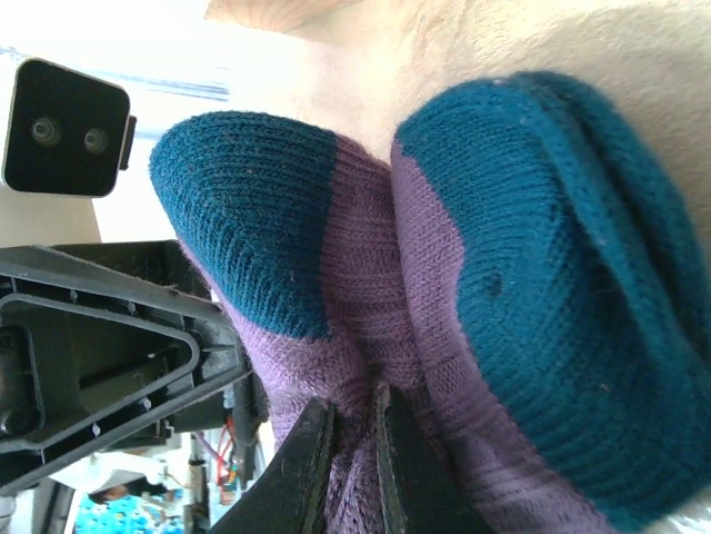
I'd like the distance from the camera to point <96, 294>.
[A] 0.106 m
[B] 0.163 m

A

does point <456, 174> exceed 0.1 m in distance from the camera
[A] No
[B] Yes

A

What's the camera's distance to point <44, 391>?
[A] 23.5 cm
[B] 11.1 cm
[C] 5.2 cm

B

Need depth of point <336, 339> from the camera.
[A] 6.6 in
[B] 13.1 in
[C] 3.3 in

C

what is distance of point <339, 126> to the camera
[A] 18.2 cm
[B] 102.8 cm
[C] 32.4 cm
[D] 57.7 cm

A

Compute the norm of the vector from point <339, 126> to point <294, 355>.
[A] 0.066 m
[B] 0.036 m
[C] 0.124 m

C

